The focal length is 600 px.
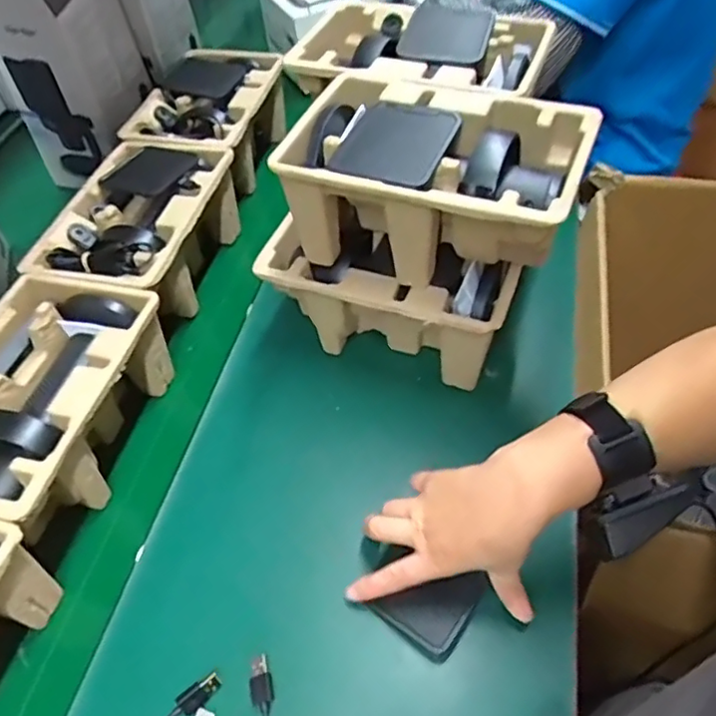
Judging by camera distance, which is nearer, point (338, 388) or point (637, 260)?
point (338, 388)

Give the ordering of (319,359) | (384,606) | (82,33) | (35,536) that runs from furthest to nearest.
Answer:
(82,33) > (319,359) > (35,536) > (384,606)

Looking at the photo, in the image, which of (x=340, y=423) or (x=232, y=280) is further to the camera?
(x=232, y=280)

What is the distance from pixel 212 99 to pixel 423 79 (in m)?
0.376

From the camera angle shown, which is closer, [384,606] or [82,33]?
[384,606]

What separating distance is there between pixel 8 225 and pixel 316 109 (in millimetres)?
717

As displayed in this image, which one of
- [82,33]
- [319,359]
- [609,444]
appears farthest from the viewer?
[82,33]

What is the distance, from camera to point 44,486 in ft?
1.433

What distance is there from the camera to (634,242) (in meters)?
0.882

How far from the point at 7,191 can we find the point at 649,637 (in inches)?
41.49

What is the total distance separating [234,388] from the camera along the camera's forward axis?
0.602m

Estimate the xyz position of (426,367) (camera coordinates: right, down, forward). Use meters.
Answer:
(0.068, 0.009, 0.604)

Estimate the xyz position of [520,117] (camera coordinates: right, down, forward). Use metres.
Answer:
(0.133, -0.198, 0.495)

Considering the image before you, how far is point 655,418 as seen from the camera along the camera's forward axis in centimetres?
41.2

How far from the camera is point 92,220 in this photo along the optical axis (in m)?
0.642

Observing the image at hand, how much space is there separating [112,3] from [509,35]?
502mm

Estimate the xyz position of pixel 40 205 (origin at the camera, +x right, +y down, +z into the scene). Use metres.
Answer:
(-0.525, -0.252, 0.996)

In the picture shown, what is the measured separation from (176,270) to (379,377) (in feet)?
0.781

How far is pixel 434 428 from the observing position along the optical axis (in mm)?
579

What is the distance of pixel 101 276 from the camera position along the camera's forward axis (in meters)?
0.569

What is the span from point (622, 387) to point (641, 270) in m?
0.650

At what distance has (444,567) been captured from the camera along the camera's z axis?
1.365ft

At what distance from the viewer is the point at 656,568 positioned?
18.17 inches
